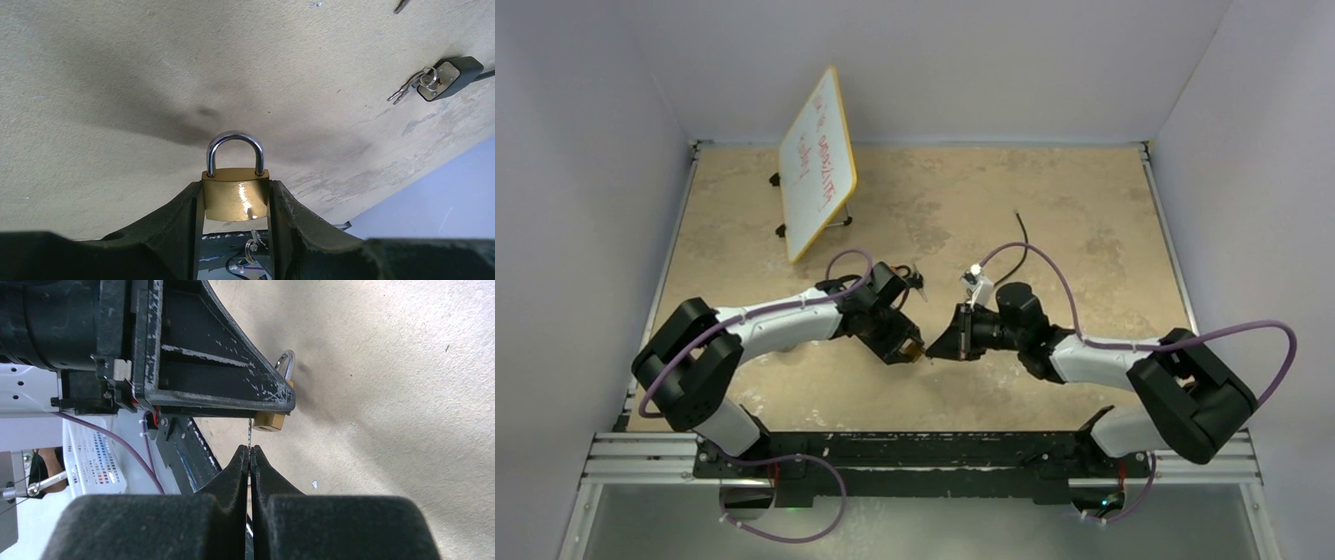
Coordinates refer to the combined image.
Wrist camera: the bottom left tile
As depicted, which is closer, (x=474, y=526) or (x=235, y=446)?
(x=474, y=526)

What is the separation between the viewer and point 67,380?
13.42 inches

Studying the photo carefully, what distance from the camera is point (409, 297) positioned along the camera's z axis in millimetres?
137

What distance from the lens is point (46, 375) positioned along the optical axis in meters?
0.326

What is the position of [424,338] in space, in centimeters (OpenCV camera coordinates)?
(9.1, -4.5, 13.3)

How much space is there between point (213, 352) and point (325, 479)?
0.399 feet

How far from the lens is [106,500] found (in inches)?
1.35

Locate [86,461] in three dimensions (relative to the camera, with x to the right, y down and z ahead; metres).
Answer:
(-0.441, 0.098, 0.669)

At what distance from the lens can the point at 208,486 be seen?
0.286 ft

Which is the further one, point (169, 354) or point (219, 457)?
point (219, 457)

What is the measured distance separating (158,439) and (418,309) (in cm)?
42.8

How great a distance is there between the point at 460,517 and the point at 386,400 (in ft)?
0.230

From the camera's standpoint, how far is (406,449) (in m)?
0.143

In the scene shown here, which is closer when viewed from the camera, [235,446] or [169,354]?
[169,354]

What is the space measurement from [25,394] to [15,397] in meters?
0.011

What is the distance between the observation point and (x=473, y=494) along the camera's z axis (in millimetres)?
120

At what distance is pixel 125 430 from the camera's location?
2.178ft
